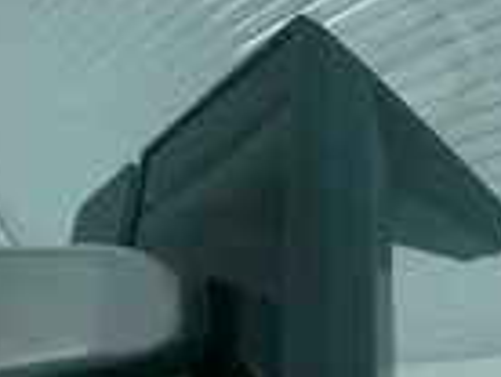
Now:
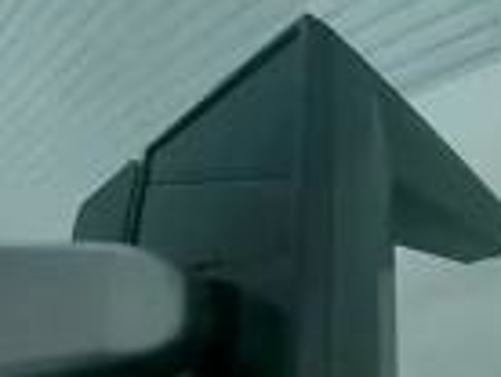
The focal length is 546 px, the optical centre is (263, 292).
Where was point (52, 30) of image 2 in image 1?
hidden
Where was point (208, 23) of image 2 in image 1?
hidden
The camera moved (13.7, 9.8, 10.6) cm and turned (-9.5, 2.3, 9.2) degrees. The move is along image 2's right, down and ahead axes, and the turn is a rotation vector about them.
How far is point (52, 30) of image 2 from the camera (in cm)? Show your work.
Same point in image 1: hidden, so can't triangulate
Depth by eye: about 57.1 cm
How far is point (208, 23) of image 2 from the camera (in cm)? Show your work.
Same point in image 1: hidden, so can't triangulate
Depth by eye: about 50.3 cm
